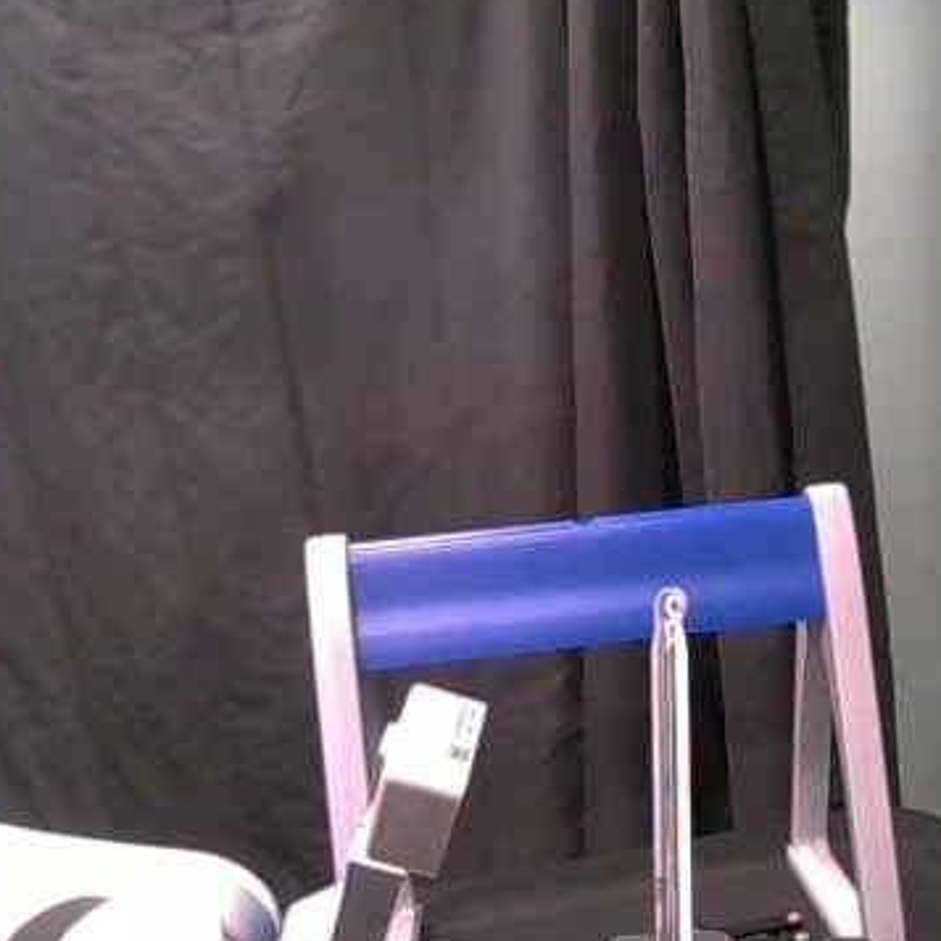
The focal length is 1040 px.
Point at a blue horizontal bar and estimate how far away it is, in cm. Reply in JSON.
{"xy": [554, 586], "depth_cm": 56.6}
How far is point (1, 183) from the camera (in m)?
1.25
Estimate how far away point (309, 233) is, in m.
1.20
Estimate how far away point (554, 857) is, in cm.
121.3
